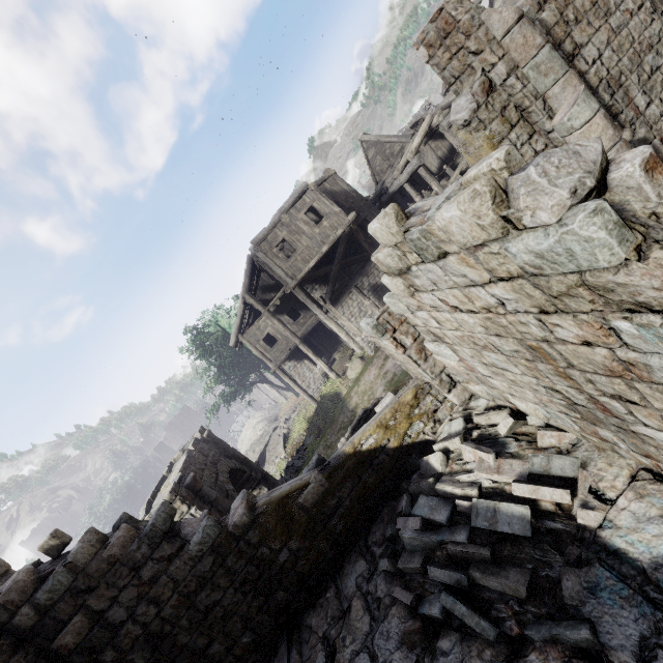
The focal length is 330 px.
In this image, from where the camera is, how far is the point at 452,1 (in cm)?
624

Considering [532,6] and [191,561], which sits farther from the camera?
[532,6]

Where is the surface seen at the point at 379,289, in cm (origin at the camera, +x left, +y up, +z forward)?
(-302, 263, 2077)

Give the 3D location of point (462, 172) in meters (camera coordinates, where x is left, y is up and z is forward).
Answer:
(-7.20, 8.74, 18.22)

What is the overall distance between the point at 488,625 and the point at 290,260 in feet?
52.9

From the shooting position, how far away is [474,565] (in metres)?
4.37

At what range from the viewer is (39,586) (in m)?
5.92

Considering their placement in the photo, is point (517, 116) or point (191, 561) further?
point (517, 116)

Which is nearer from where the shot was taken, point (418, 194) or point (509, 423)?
point (509, 423)

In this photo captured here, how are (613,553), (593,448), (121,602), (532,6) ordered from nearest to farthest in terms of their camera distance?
1. (613,553)
2. (593,448)
3. (121,602)
4. (532,6)

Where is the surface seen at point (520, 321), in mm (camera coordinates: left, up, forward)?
(-1821, 95, 3193)

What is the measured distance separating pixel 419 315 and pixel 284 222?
1416 cm

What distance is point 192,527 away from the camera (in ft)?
21.3

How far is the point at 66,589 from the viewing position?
5996 millimetres

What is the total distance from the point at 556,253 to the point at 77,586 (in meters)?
8.84

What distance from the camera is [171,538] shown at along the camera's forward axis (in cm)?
635

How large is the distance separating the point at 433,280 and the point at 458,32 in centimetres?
616

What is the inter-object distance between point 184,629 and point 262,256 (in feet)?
48.8

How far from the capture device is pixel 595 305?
7.57 ft

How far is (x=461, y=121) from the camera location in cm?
702

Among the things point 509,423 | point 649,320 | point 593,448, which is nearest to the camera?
point 649,320

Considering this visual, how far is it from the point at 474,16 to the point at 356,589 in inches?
434

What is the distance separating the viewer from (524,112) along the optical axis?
22.9 feet
